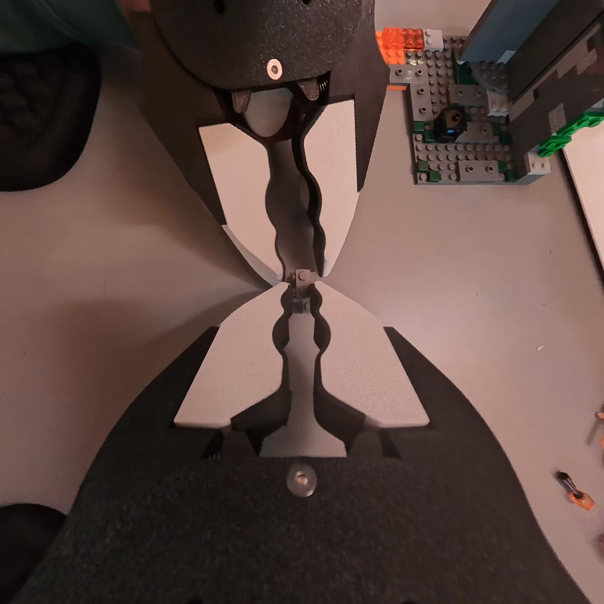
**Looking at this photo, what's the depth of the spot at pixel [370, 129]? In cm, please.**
It's 12.0 cm away.

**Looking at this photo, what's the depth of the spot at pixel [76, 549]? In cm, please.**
It's 4.4 cm away.

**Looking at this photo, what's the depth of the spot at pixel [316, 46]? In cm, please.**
It's 9.5 cm away.

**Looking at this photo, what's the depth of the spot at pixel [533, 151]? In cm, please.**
It's 18.9 cm away.

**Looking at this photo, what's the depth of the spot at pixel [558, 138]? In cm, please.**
It's 17.4 cm away.

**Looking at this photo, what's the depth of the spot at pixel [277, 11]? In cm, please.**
It's 8.7 cm away.

